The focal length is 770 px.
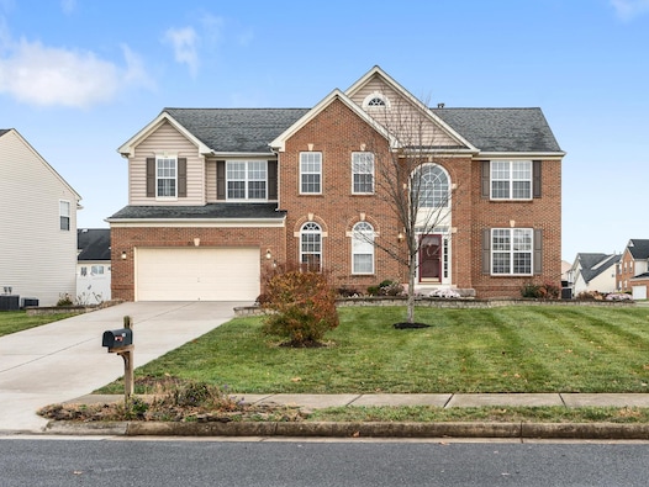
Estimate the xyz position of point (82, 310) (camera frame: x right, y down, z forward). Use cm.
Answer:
(-846, 232, 2668)

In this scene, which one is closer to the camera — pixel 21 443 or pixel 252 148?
pixel 21 443

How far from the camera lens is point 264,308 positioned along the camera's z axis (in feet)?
61.3

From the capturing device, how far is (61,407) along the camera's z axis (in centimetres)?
1126

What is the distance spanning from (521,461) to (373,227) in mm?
23195

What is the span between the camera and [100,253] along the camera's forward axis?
69.8m

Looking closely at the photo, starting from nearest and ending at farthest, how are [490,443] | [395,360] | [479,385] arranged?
1. [490,443]
2. [479,385]
3. [395,360]

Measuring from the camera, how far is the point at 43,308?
26660 millimetres

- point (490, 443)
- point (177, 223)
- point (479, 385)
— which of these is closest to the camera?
point (490, 443)

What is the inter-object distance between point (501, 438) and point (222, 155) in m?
25.1

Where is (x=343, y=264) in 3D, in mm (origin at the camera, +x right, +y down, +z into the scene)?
(777, 850, 31167)

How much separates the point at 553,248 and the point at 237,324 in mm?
16529

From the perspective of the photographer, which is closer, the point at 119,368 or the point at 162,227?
the point at 119,368

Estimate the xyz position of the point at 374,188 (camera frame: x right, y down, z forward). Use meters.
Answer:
(2.03, -2.26, 31.13)

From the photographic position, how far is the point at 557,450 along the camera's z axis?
8.74 metres

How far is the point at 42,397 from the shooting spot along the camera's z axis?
12.7 m

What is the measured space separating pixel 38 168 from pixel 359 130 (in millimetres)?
18906

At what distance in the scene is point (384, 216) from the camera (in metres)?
31.2

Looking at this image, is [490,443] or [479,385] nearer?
[490,443]

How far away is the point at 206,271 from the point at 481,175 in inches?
484

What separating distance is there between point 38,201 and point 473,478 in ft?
121

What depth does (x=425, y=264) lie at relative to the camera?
32.1 meters

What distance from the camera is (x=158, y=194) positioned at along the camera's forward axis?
3269cm
